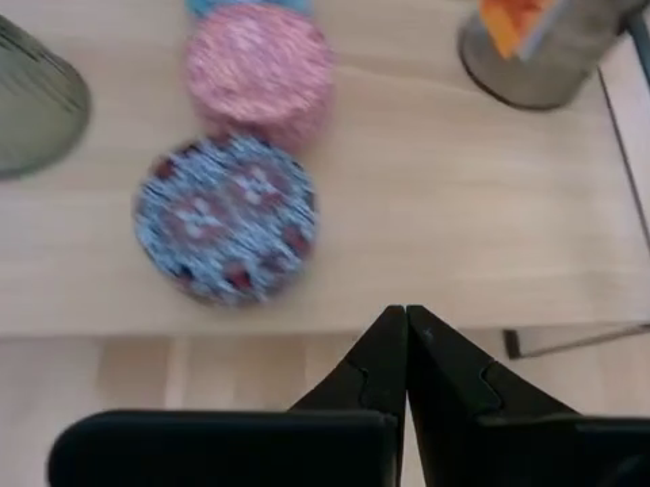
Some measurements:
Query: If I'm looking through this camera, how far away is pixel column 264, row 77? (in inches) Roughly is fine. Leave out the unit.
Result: 7
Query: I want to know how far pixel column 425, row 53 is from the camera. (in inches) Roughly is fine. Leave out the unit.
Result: 10
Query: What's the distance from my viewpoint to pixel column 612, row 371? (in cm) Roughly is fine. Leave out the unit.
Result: 33
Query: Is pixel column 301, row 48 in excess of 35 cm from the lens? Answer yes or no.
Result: no
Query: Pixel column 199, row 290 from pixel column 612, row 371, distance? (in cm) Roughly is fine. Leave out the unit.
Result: 34
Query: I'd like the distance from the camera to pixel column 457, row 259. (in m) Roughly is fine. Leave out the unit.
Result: 0.20
